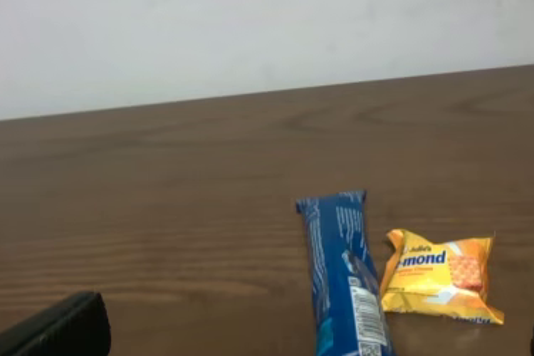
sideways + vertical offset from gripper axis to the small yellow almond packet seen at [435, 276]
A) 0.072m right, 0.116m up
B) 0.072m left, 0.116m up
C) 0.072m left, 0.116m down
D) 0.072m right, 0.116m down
D
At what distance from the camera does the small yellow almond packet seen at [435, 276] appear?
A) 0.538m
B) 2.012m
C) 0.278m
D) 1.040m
C
